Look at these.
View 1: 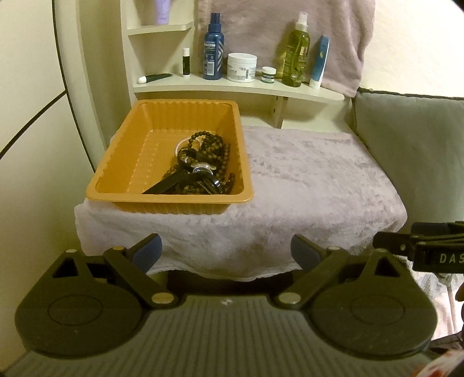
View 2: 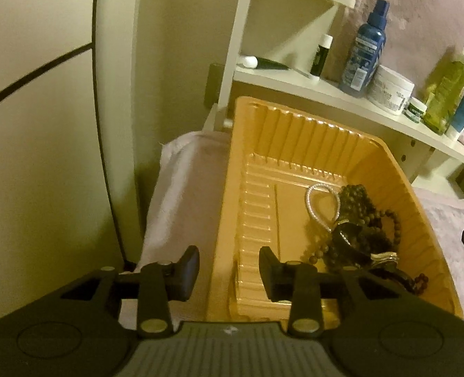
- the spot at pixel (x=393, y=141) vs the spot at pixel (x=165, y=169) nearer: The spot at pixel (x=165, y=169).
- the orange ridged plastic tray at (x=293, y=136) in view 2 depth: 0.31 meters.
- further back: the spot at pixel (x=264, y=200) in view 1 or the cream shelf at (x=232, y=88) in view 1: The cream shelf at (x=232, y=88) in view 1.
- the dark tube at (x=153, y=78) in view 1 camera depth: 0.42 meters.
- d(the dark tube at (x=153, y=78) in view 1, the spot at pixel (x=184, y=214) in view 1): 0.32 meters.
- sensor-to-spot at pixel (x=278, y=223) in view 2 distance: 0.25 meters.
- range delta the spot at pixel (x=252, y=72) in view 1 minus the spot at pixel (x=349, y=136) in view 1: -0.07 meters.
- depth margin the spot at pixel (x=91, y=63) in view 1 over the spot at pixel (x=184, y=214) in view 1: 0.11 meters.
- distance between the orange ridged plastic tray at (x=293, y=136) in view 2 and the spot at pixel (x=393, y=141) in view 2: 0.25 meters.
